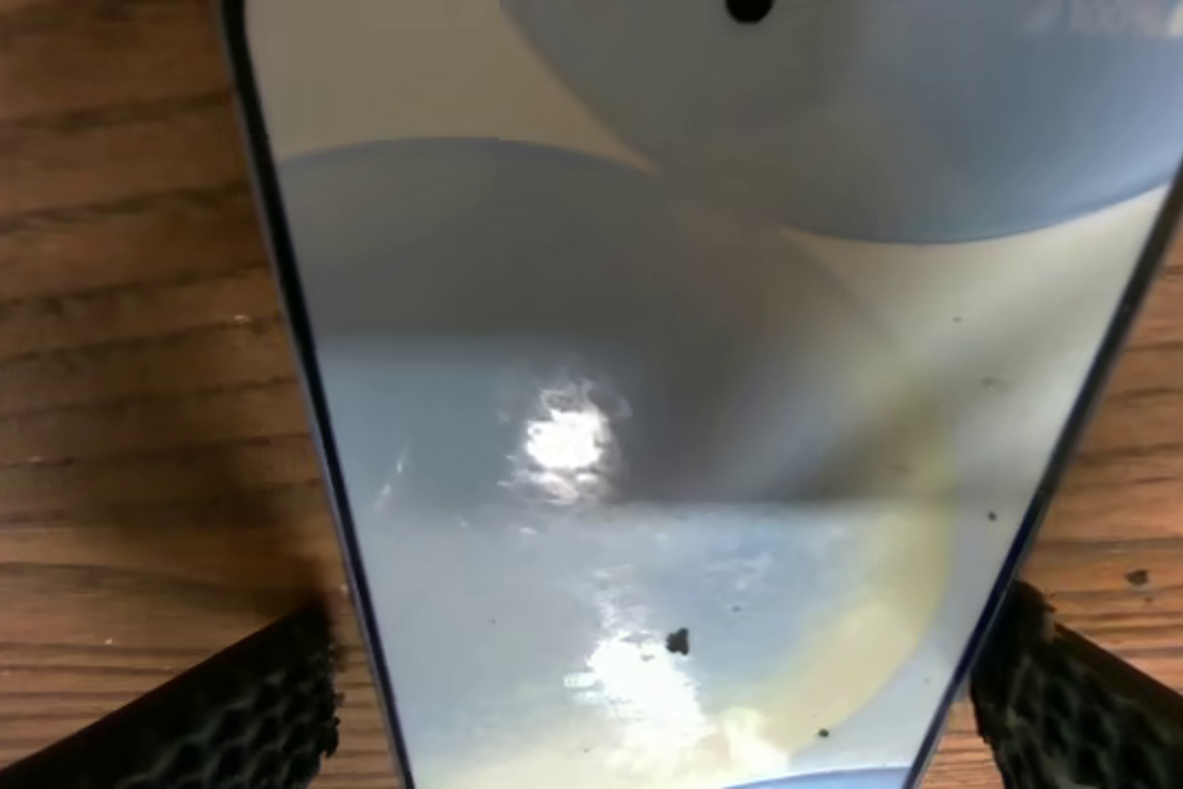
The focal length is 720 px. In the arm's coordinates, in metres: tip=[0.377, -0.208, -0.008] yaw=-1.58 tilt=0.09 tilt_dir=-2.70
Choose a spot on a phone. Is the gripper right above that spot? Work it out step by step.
Phone: at (717, 250)
Going straight down, the gripper lands at: (627, 648)
Gap right in the picture ≈ 0.007 m
Gap up in the picture ≈ 0.058 m
Picture right, in the arm's axes = (cos(yaw), sin(yaw)) = (cos(-1.58), sin(-1.58)) = (-0.009, -1.000)
Picture up, in the arm's axes = (-sin(yaw), cos(yaw)) = (1.000, -0.009)
Move = gap right · picture right + gap up · picture up = 0.007 · (-0.009, -1.000) + 0.058 · (1.000, -0.009) = (0.058, -0.008) m
Target = tip + move = (0.377, -0.208) + (0.058, -0.008) = (0.435, -0.216) m
Length of the move = √(0.058² + (-0.008)²) = 0.059 m
Lined up (within 0.02 m)? 0.059 ≥ 0.02, so no
